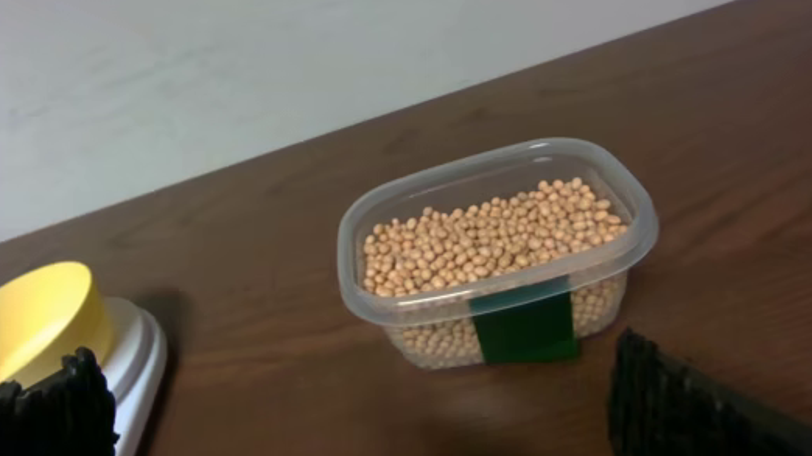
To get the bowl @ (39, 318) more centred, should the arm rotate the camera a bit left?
Yes
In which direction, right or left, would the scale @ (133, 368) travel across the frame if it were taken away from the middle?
Left
